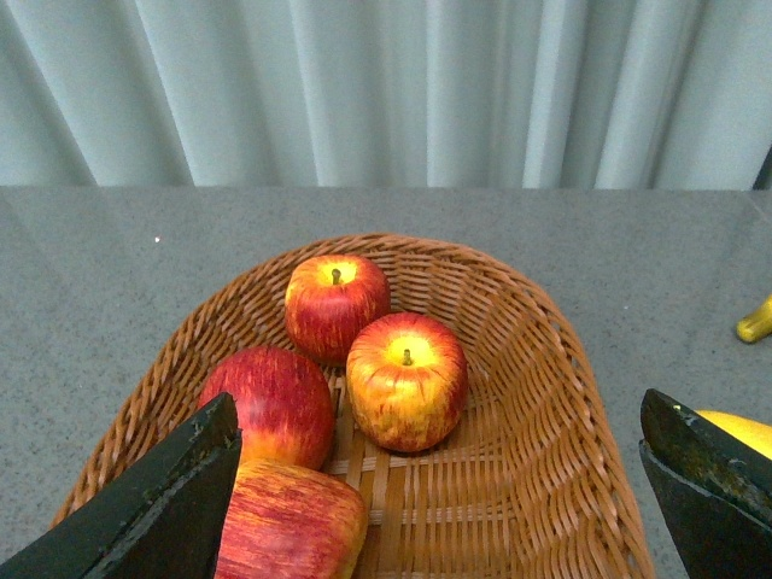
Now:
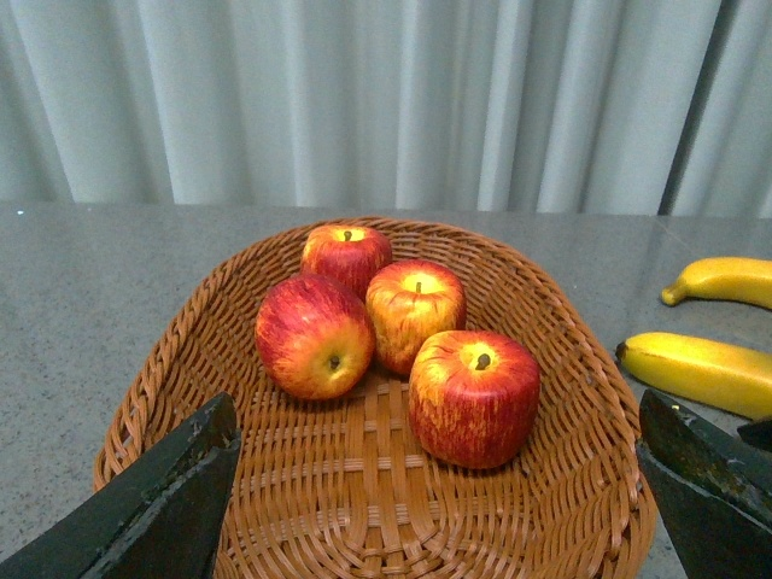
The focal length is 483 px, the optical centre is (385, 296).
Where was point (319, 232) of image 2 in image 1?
[304, 270]
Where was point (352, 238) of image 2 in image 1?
[341, 279]
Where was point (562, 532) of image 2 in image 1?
out of view
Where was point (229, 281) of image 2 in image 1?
[203, 332]
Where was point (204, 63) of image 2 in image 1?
[204, 32]
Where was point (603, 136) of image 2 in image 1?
[686, 93]
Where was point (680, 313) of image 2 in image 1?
[761, 354]
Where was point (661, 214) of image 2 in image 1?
[758, 188]
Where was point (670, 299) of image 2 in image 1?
[748, 336]
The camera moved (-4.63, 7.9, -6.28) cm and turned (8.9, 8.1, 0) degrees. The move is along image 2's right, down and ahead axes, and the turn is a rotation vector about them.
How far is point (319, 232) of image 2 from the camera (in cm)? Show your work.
Same point in image 1: (304, 270)
Lens distortion: small
Corrected for the turn = (304, 270) rotated by (-8.9, -8.1, 0) degrees = (231, 346)
Shift in y = 346 − 232 = 114 px
Pixels from centre = 346 − 296 = 50 px
Depth = (focal length × move down − pixels from centre × move ahead) / shift = (483 × 7.9 − 50 × (-6.28)) / 114 = (3815.7 − (-314)) / 114 = 4129.7 / 114 = 36.2 cm
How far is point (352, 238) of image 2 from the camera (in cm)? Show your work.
Same point in image 1: (341, 279)
Lens distortion: small
Corrected for the turn = (341, 279) rotated by (-8.9, -8.1, 0) degrees = (270, 355)
Shift in y = 355 − 238 = 117 px
Pixels from centre = 355 − 296 = 59 px
Depth = (focal length × move down − pixels from centre × move ahead) / shift = (483 × 7.9 − 59 × (-6.28)) / 117 = (3815.7 − (-370.52)) / 117 = 4186.22 / 117 = 35.8 cm
